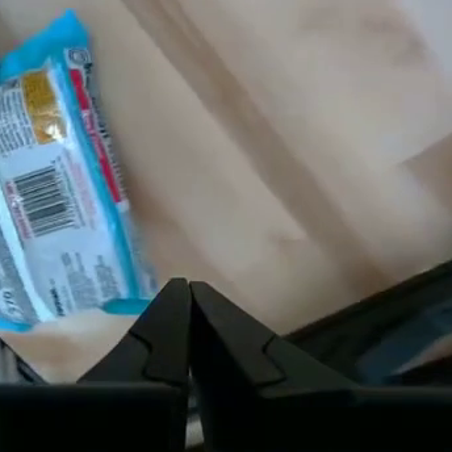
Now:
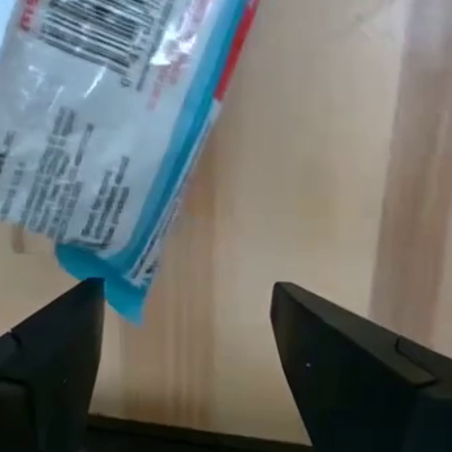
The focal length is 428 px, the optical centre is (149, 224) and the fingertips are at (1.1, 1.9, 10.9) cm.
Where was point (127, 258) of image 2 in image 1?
[133, 291]
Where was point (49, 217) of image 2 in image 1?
[87, 300]
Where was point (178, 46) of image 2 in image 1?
[85, 198]
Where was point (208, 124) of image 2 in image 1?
[122, 214]
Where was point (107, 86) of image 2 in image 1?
[71, 233]
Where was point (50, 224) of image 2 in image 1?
[90, 302]
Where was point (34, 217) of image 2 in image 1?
[82, 303]
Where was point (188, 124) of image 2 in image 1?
[113, 223]
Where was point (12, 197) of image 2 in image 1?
[69, 302]
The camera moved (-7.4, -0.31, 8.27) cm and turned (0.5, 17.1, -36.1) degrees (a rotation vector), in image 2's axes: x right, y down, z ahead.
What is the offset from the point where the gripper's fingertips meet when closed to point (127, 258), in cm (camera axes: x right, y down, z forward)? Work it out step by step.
In image 1: (133, 291)
Lens distortion: small
Corrected for the turn = (133, 291) rotated by (-0.5, -17.1, 36.1) degrees = (-33, 234)
Shift in x = -33 - 127 = -160 px
Pixels from centre = -33 - 149 = -182 px
Depth = (focal length * move right - pixels from centre * move ahead) / shift = (428 * (-7.4) - (-182) * 8.27) / (-160) = (-3167.2 - (-1505.14)) / (-160) = -1662.06 / (-160) = 10.4 cm
Right of the camera = (x - centre x) * depth / focal length = (127 - 149) * 10.4 / 428 = -0.5 cm
Down from the camera = (y - centre y) * depth / focal length = (258 - 224) * 10.4 / 428 = 0.8 cm
From the fingertips = (right, down, depth) - fingertips = (-0.5, 0.8, 10.4) - (1.1, 1.9, 10.9) = (-1.6, -1.1, -0.5) cm
Would closing now pinch that exact spot? maybe
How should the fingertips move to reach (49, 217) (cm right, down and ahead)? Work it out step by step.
In image 1: (87, 300)
Lens distortion: small
Corrected for the turn = (87, 300) rotated by (-0.5, -17.1, 36.1) degrees = (-85, 213)
Shift in x = -85 - 49 = -134 px
Pixels from centre = -85 - 149 = -234 px
Depth = (focal length * move right - pixels from centre * move ahead) / shift = (428 * (-7.4) - (-234) * 8.27) / (-134) = (-3167.2 - (-1935.18)) / (-134) = -1232.02 / (-134) = 9.2 cm
Right of the camera = (x - centre x) * depth / focal length = (49 - 149) * 9.2 / 428 = -2.1 cm
Down from the camera = (y - centre y) * depth / focal length = (217 - 224) * 9.2 / 428 = -0.2 cm
From the fingertips = (right, down, depth) - fingertips = (-2.1, -0.2, 9.2) - (1.1, 1.9, 10.9) = (-3.2, -2.1, -1.7) cm
Would closing now pinch that exact spot? no
